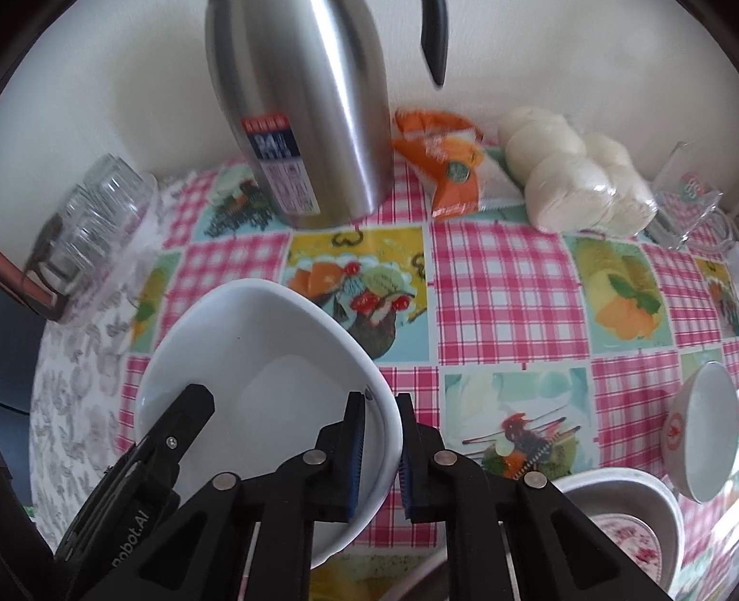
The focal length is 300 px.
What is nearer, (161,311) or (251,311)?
(251,311)

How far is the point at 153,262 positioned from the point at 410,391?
0.309m

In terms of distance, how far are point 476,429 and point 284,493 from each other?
0.146 meters

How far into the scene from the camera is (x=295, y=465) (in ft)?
0.237

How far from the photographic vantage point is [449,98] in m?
0.283

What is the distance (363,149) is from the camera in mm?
204

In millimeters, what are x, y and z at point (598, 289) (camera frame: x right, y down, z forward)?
(195, -13, 196)

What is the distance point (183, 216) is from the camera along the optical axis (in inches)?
11.72

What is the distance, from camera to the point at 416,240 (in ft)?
0.781

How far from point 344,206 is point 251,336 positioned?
142 mm

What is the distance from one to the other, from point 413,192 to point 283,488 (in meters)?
0.260

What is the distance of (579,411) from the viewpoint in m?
0.161

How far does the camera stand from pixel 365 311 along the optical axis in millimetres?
214

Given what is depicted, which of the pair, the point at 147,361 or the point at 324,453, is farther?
the point at 147,361

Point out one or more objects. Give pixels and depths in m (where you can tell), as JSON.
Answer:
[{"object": "sticker", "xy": [279, 165], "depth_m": 0.192}, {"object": "steel jug", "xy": [298, 101], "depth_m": 0.149}, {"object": "clear container", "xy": [688, 197]}]

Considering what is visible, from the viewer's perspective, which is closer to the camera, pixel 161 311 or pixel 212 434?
pixel 212 434

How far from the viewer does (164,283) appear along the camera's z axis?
0.254 meters

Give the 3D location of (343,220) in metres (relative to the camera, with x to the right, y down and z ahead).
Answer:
(-0.022, -0.070, 0.248)
